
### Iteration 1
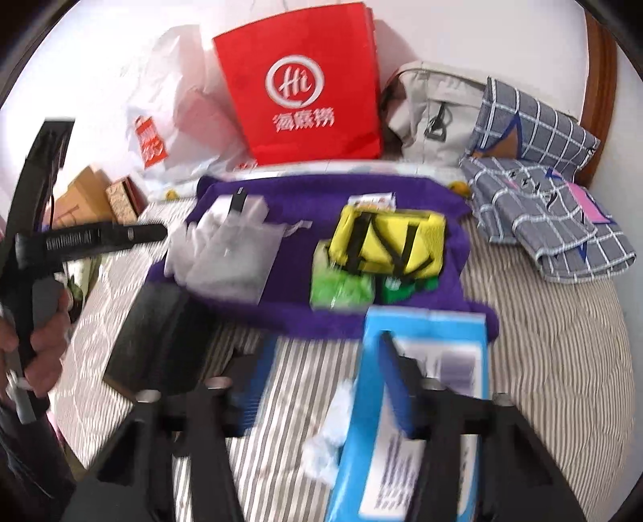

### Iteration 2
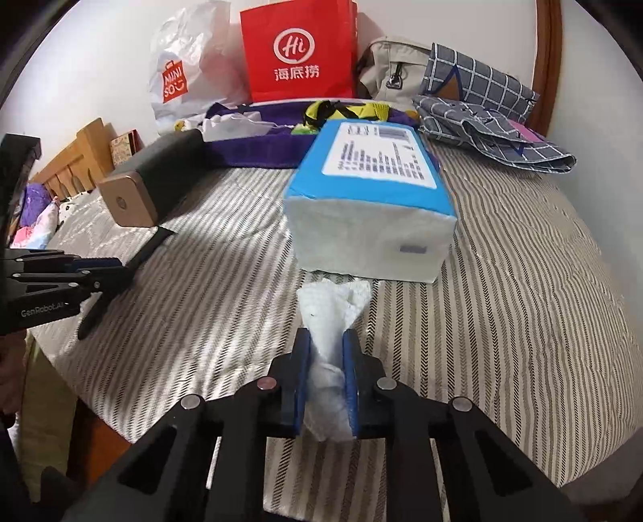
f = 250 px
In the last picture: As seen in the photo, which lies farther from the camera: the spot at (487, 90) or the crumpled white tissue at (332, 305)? The spot at (487, 90)
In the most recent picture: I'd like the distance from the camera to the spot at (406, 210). Roughly 11.1 cm

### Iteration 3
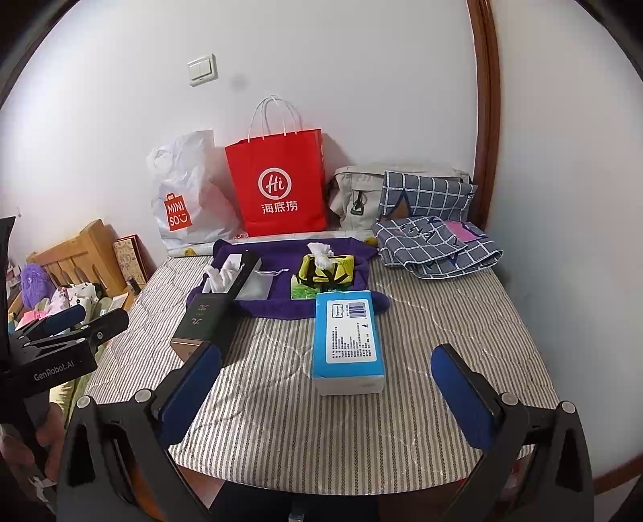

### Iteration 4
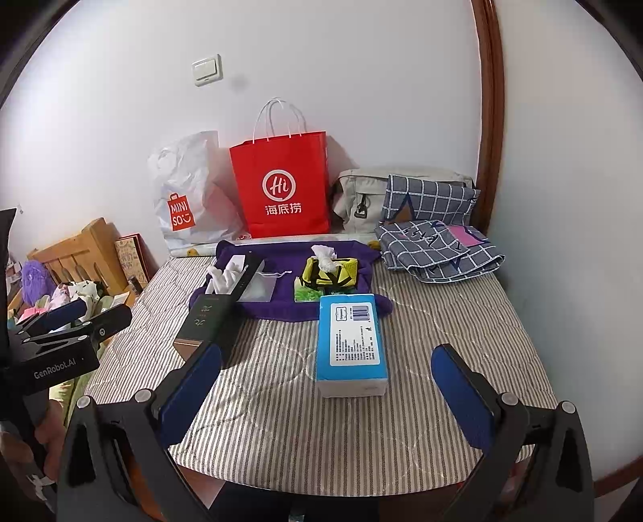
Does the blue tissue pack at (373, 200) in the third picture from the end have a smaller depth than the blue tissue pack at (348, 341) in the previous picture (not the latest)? Yes
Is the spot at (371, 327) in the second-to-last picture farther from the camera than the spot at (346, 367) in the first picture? Yes
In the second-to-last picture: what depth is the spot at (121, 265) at Roughly 81.7 cm
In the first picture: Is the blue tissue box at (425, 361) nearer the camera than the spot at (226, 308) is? Yes
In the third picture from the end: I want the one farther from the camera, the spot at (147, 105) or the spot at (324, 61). The spot at (147, 105)
